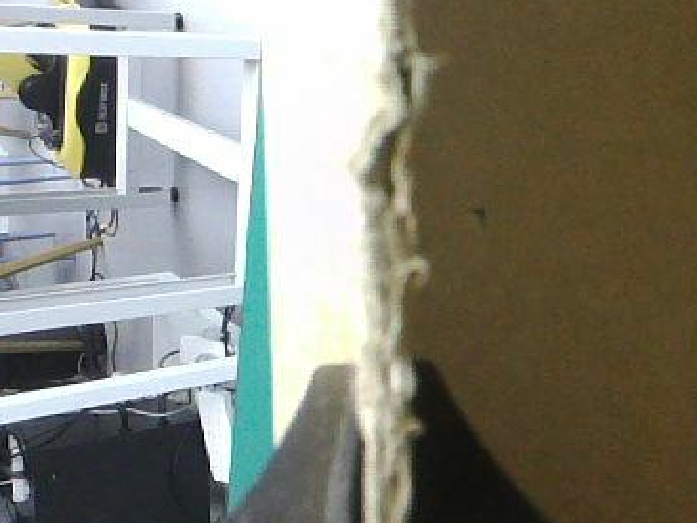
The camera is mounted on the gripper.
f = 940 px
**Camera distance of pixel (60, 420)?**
233.7 centimeters

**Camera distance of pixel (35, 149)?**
378.0 centimeters

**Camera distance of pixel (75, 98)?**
339.4 centimeters

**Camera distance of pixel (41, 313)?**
197.4 centimeters

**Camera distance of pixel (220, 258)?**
287.2 centimeters

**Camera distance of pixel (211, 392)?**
244.6 centimeters

